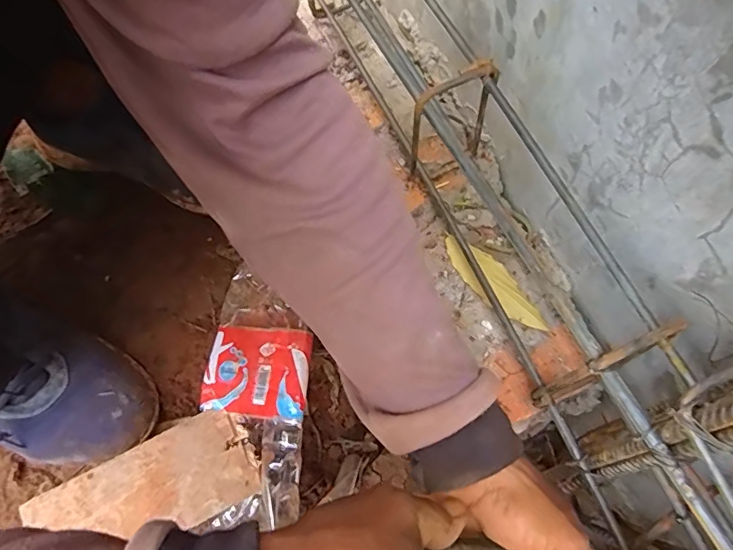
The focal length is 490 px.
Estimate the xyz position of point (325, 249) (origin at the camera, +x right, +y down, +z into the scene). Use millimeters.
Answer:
(-21, -13, 258)

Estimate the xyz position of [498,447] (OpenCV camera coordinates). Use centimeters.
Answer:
(7.2, 9.4, 26.3)

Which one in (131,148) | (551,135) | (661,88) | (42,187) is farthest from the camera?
(42,187)

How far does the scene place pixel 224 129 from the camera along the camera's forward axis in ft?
0.824

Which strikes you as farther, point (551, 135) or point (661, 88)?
point (551, 135)

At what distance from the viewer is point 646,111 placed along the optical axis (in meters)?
0.266

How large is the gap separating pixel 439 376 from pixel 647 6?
220mm

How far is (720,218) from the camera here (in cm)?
24.9

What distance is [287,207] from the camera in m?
0.255

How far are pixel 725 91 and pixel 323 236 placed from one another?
0.204 m

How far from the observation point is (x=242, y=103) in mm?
236

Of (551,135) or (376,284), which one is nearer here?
(376,284)

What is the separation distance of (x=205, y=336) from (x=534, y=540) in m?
0.349

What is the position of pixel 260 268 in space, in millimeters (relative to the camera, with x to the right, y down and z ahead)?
(-60, -4, 283)

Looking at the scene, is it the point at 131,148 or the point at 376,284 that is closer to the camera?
the point at 376,284

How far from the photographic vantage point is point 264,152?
0.253 m

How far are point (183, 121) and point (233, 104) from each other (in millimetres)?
38

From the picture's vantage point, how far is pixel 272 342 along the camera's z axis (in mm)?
411

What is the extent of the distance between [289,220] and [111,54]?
0.389ft

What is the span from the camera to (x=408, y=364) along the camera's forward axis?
26.4 cm

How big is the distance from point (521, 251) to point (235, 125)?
0.277 metres

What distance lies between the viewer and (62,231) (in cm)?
51.8

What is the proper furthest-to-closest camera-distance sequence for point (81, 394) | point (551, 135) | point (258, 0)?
point (81, 394) > point (551, 135) > point (258, 0)
